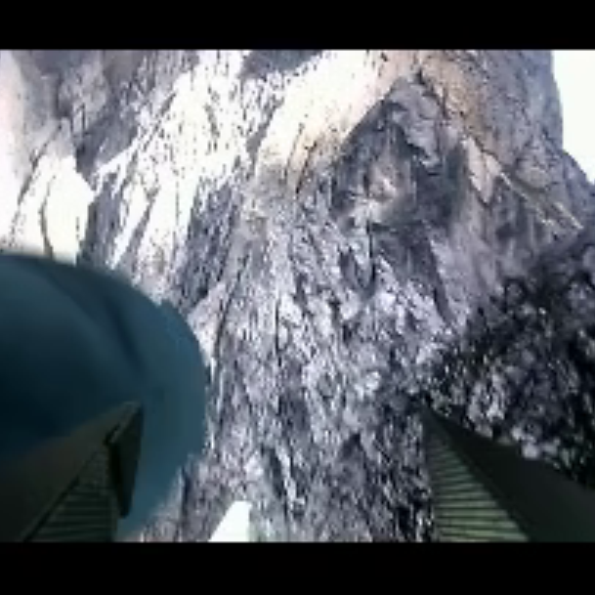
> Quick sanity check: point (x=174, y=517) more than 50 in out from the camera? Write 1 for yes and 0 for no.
0
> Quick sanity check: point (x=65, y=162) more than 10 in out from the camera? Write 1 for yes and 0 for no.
1
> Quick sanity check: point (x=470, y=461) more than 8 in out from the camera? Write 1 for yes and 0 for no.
0
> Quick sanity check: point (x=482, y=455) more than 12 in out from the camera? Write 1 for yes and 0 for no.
0
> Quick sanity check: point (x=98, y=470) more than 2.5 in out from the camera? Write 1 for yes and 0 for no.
1
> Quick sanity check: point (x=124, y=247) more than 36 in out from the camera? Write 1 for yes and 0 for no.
0
